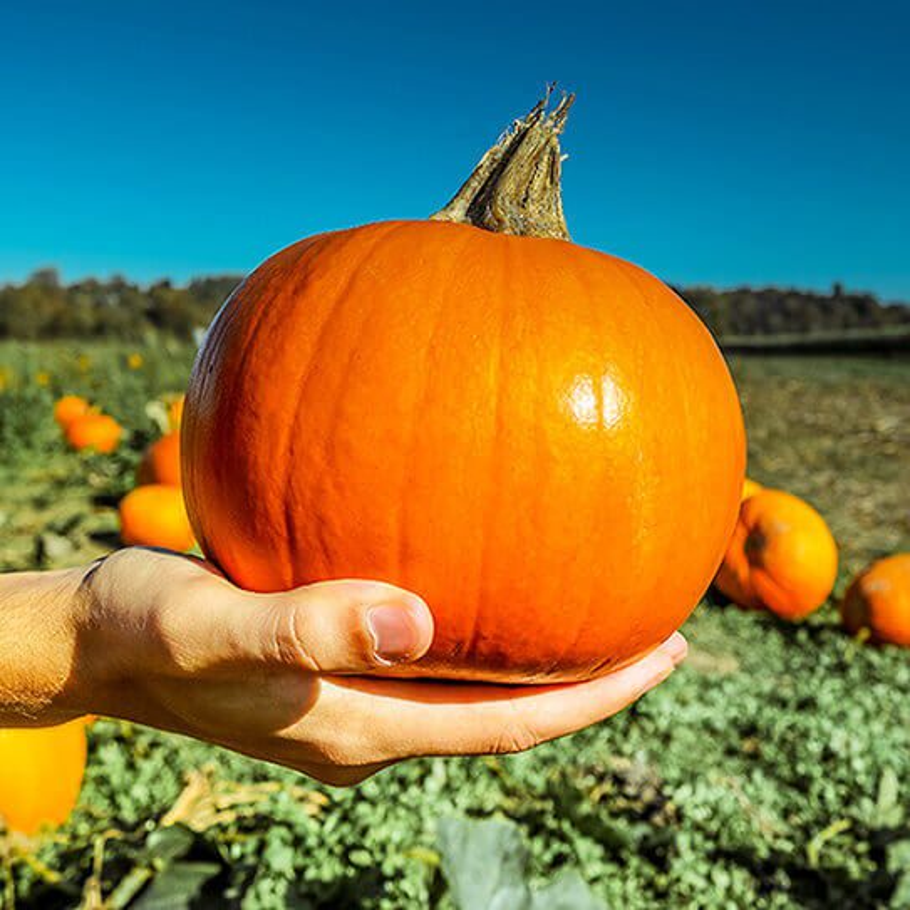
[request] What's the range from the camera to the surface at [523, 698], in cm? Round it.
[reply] The surface at [523, 698] sits about 46 centimetres away.
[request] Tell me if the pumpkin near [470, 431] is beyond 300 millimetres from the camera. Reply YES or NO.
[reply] YES
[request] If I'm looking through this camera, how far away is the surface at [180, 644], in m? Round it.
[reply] Estimated at 0.42 metres.
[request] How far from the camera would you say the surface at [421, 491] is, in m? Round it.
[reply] It's roughly 0.41 metres from the lens.
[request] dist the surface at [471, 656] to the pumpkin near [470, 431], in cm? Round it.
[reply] approx 7 centimetres
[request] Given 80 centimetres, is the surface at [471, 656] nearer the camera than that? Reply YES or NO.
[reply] YES
